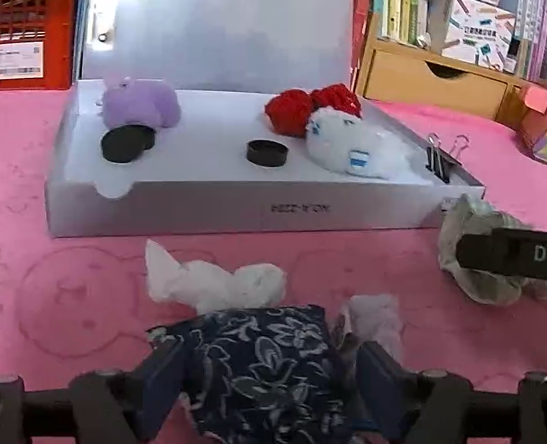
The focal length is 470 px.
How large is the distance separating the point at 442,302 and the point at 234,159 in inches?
7.80

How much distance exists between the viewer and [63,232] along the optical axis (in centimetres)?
24.0

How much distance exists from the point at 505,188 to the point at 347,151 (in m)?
0.203

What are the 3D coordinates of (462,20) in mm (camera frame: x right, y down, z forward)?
(269, -290, 582)

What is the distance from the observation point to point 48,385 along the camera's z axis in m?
0.160

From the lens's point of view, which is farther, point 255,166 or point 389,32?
point 389,32

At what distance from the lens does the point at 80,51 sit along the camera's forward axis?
1.555 ft

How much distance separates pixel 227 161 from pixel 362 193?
0.121 m

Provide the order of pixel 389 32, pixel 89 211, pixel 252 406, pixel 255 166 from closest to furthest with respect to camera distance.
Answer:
pixel 252 406
pixel 89 211
pixel 255 166
pixel 389 32

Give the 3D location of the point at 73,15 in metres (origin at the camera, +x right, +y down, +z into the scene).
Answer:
(-0.225, -0.236, 0.455)

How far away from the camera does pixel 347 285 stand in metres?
0.253

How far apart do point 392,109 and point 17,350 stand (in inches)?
21.81

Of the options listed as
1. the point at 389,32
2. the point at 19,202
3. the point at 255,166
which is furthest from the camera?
the point at 389,32

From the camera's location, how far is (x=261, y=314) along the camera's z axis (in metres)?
0.174

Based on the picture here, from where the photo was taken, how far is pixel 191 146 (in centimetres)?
37.9

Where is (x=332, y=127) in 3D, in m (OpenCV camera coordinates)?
(0.048, -0.077, 0.371)

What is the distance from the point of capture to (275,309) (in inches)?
7.08

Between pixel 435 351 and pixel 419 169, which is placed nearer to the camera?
pixel 435 351

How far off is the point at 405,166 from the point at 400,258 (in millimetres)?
144

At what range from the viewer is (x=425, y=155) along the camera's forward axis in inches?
15.45

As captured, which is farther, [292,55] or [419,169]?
[292,55]

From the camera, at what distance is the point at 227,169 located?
0.351m

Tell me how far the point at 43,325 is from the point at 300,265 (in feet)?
0.464
